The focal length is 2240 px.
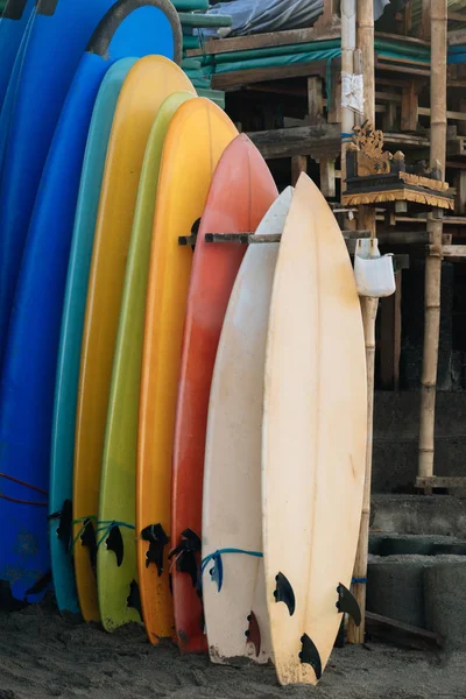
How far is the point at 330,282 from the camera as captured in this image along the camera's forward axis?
28.6 feet

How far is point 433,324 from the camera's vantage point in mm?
14367

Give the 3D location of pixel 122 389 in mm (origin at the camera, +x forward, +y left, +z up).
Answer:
(8977, 441, -161)

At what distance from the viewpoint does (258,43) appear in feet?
54.0

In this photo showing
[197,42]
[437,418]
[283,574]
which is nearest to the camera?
[283,574]

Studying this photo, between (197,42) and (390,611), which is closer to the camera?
(390,611)

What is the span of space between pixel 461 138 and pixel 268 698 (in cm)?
1014

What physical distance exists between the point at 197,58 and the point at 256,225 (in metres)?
7.49

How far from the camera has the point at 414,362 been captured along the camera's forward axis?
59.9 feet

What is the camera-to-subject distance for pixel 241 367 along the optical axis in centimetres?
839

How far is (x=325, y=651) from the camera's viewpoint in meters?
8.30

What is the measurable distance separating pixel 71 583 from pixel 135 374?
3.22ft

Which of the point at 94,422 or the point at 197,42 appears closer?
the point at 94,422

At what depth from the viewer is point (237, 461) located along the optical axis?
327 inches

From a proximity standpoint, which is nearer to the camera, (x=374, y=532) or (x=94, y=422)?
(x=94, y=422)

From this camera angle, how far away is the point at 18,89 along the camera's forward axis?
1018 centimetres

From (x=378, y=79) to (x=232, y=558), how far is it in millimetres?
9557

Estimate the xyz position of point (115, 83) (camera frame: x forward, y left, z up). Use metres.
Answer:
(9.87, 0.52, 1.17)

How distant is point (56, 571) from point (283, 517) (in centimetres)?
165

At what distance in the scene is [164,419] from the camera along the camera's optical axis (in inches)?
346

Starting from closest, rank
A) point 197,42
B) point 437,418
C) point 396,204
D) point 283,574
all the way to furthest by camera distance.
1. point 283,574
2. point 396,204
3. point 197,42
4. point 437,418

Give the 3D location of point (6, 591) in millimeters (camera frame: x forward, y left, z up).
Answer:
(9523, 962, -1026)

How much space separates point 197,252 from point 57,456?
1077 millimetres
